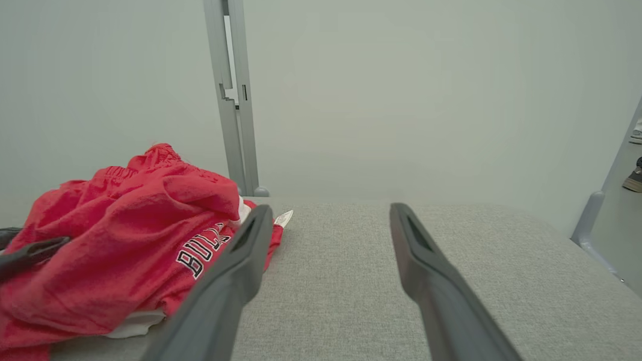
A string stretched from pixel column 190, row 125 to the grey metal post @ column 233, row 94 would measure 5 inches.
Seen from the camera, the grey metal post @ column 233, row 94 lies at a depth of 28 inches.
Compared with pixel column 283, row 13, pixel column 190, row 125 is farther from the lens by 4 inches.
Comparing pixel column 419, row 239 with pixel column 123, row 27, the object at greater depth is pixel column 123, row 27.
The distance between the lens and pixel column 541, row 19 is 25 inches.
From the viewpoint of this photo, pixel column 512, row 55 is 26 inches away.
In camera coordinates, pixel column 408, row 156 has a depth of 30 inches.
